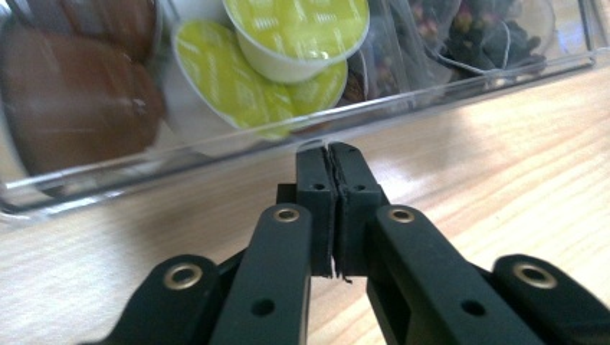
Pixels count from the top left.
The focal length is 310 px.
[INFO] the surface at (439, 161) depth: 0.21 m
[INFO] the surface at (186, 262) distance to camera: 0.06 m
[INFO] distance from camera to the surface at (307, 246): 0.07 m
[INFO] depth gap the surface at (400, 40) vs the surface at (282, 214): 0.06 m
